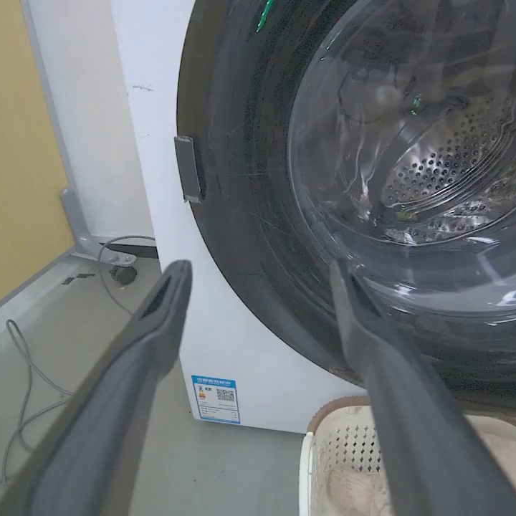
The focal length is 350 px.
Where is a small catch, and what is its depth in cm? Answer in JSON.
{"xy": [187, 168], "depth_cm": 32.3}
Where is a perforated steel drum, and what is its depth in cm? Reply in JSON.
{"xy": [443, 164], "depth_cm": 36.6}
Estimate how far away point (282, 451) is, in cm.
56.7
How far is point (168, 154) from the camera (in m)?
0.352
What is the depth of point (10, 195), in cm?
82.1
